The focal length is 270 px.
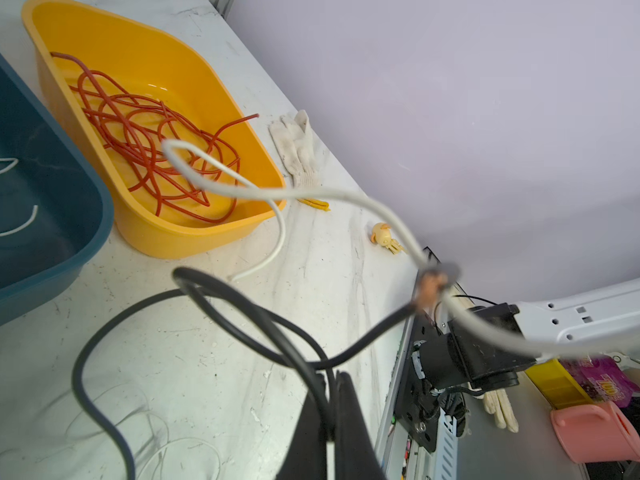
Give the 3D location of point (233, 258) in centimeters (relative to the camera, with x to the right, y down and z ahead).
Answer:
(-9.5, 1.9, 30.1)

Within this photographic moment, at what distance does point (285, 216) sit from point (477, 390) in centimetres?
32.0

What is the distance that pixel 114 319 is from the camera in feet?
0.694

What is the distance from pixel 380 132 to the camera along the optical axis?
23.58 inches

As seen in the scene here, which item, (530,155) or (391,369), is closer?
(391,369)

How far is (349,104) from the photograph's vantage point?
603 millimetres

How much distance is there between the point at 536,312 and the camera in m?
0.304

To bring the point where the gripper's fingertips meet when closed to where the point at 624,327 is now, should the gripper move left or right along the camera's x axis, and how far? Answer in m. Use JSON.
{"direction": "right", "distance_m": 0.317}

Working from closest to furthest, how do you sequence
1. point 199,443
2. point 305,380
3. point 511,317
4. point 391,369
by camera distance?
point 305,380 < point 199,443 < point 511,317 < point 391,369

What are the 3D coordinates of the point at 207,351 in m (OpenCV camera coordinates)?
(-0.097, 0.090, 0.239)

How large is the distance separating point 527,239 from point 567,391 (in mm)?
375

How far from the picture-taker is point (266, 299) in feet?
0.990

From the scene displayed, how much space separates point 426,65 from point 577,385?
758 mm

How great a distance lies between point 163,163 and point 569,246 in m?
0.719

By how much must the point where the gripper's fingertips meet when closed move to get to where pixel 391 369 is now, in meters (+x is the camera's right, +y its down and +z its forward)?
(0.095, 0.116, 0.274)

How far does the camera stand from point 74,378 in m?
0.184

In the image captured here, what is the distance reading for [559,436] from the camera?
58.1 cm

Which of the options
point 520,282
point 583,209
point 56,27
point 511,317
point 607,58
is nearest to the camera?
point 56,27

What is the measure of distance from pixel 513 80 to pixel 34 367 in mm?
684

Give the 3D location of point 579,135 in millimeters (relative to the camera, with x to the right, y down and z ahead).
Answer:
(456, -172, 450)

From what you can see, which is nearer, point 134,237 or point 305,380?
point 305,380

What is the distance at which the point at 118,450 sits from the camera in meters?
0.180

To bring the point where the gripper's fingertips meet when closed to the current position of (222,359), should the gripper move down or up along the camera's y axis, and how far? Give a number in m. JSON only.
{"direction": "down", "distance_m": 0.048}

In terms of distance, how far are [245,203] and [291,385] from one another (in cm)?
20.2

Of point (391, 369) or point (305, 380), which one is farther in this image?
point (391, 369)

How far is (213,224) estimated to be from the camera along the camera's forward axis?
0.307m

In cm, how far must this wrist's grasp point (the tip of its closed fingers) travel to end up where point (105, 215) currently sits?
17.7
